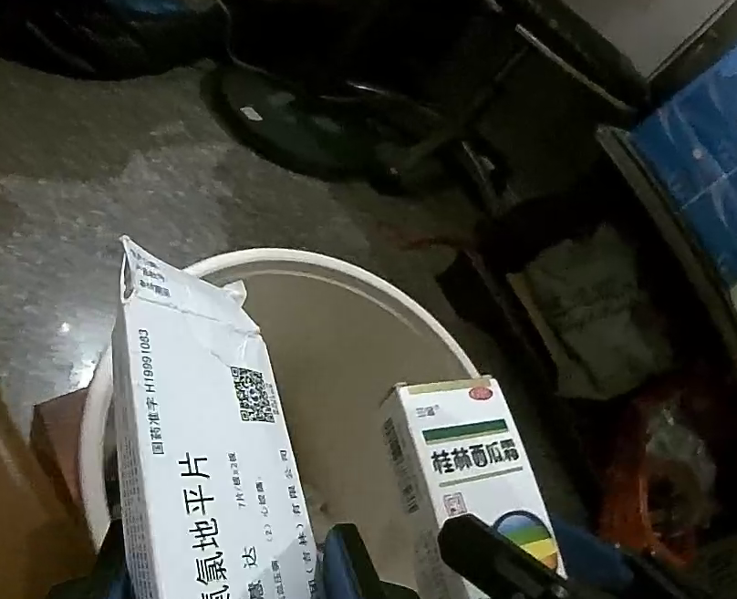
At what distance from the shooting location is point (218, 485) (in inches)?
3.76

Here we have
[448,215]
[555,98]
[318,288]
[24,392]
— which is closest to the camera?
[318,288]

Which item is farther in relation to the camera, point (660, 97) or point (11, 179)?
point (660, 97)

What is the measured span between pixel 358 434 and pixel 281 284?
0.518 ft

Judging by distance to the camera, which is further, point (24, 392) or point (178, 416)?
point (24, 392)

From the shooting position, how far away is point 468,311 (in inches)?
40.20

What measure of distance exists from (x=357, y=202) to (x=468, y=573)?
3.064 ft

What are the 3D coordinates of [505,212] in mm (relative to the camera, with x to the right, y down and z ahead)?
(243, -155, 963)

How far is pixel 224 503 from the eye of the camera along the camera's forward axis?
0.095 metres

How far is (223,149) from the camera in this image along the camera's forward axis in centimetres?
93.6

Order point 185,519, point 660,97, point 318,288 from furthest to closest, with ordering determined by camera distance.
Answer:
point 660,97, point 318,288, point 185,519

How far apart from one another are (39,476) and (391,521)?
1.097 ft

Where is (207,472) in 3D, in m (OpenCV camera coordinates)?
(-0.029, 0.031, 0.095)

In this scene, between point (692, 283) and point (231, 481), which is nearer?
point (231, 481)

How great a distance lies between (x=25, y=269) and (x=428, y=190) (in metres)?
0.852

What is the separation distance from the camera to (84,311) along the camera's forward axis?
0.635 meters

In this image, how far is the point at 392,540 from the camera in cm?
41.2

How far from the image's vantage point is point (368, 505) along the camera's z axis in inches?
17.49

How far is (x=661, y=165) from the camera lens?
0.751 metres

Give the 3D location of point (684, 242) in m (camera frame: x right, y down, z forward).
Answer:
(0.459, -0.100, 0.717)

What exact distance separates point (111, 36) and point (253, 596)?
95.2 centimetres

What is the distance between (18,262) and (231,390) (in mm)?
653

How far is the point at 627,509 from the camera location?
0.792m
